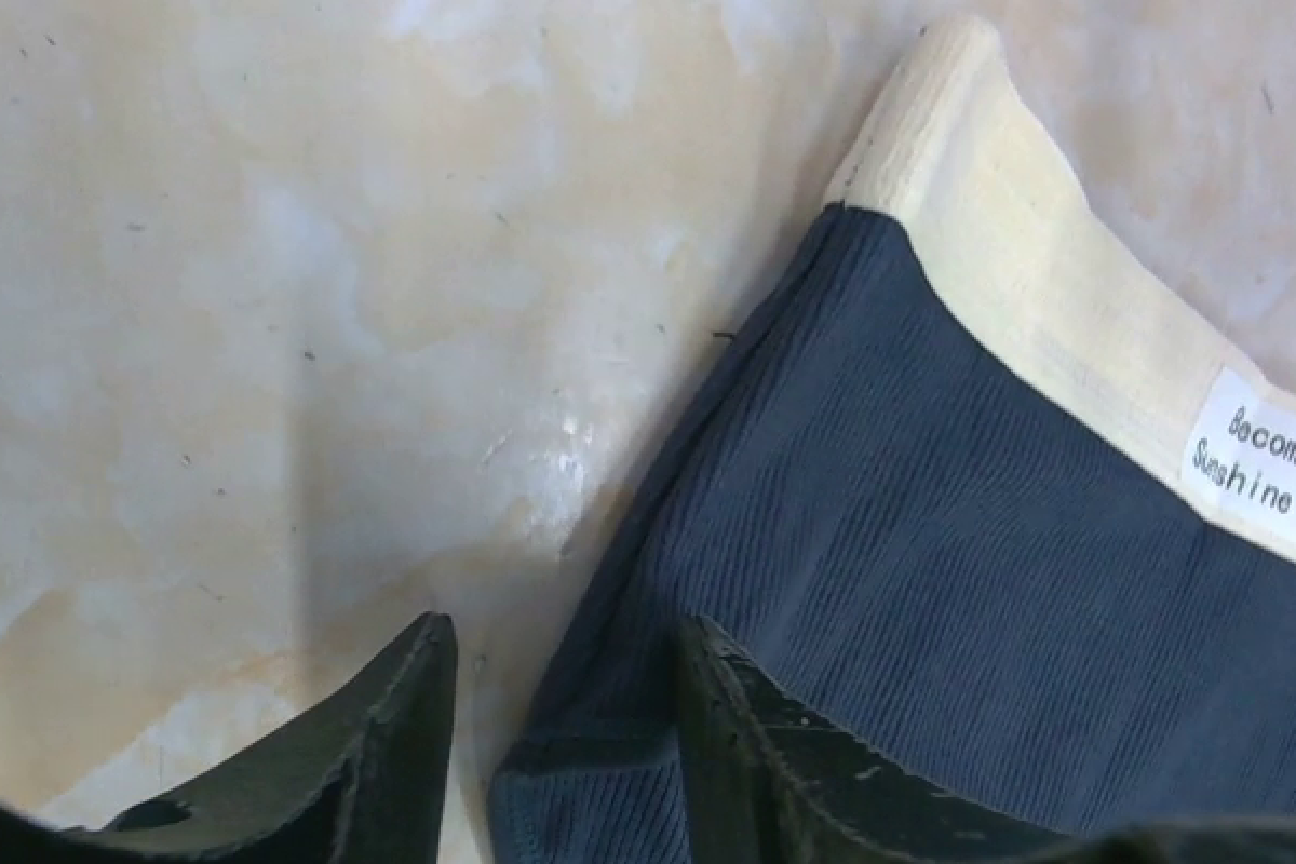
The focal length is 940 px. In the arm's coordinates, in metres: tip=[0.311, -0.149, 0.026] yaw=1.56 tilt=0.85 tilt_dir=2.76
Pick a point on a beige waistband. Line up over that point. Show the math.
Beige waistband: at (955, 167)
Going straight down, the gripper lands at: (534, 625)
Gap right in the picture: about 0.074 m
Gap up in the picture: about 0.081 m
Picture right, in the arm's axes = (cos(yaw), sin(yaw)) = (cos(1.56), sin(1.56)) = (0.011, 1.000)
Picture up, in the arm's axes = (-sin(yaw), cos(yaw)) = (-1.000, 0.011)
Move = gap right * picture right + gap up * picture up = 0.074 * (0.011, 1.000) + 0.081 * (-1.000, 0.011) = (-0.080, 0.075) m
Goal = tip + move = (0.311, -0.149) + (-0.080, 0.075) = (0.231, -0.074) m
Length of the move = sqrt((-0.080)^2 + 0.075^2) = 0.110 m
Lined up before the move (within 0.02 m)? 0.110 >= 0.02, so no
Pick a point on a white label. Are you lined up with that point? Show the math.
White label: at (1269, 469)
Going straight down, the gripper lands at: (534, 625)
Gap right in the picture: about 0.179 m
Gap up in the picture: about 0.025 m
Picture right, in the arm's axes = (cos(yaw), sin(yaw)) = (cos(1.56), sin(1.56)) = (0.011, 1.000)
Picture up, in the arm's axes = (-sin(yaw), cos(yaw)) = (-1.000, 0.011)
Move = gap right * picture right + gap up * picture up = 0.179 * (0.011, 1.000) + 0.025 * (-1.000, 0.011) = (-0.023, 0.179) m
Goal = tip + move = (0.311, -0.149) + (-0.023, 0.179) = (0.288, 0.030) m
Length of the move = sqrt((-0.023)^2 + 0.179^2) = 0.180 m
Lined up (within 0.02 m)? 0.180 >= 0.02, so no
